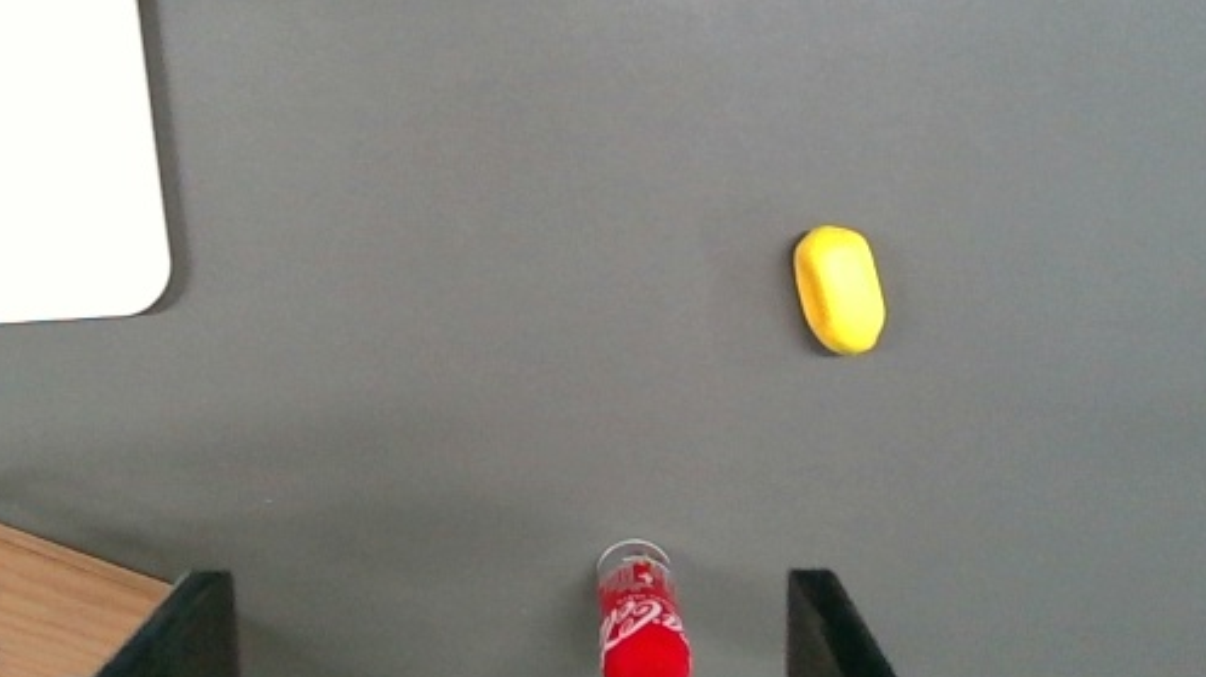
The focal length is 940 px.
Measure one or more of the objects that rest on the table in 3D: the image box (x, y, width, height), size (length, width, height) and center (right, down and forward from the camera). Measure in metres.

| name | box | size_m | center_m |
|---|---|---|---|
| yellow oval object | [793, 226, 93, 128] | [0.078, 0.045, 0.043] | [0.147, -0.033, 0.599] |

